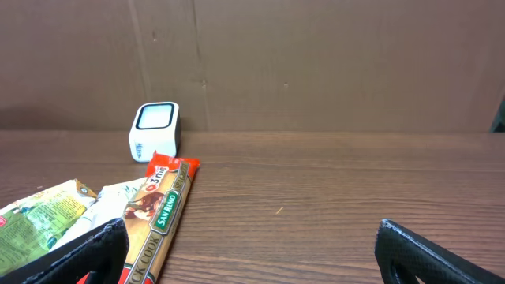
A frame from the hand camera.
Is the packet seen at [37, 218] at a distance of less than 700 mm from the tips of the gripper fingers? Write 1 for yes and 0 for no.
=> 1
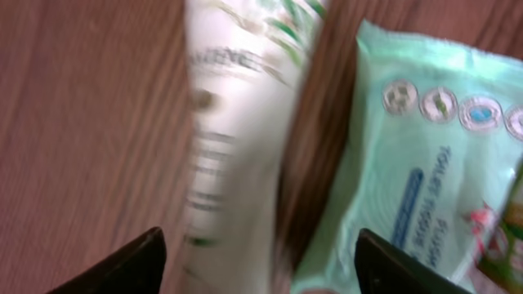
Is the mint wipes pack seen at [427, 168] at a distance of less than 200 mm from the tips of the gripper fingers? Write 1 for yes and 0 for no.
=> 1
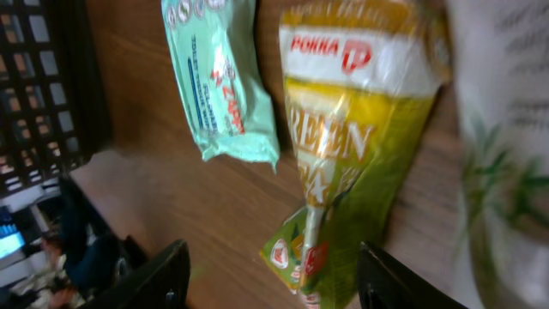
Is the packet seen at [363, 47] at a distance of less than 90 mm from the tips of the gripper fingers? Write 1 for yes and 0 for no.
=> 1
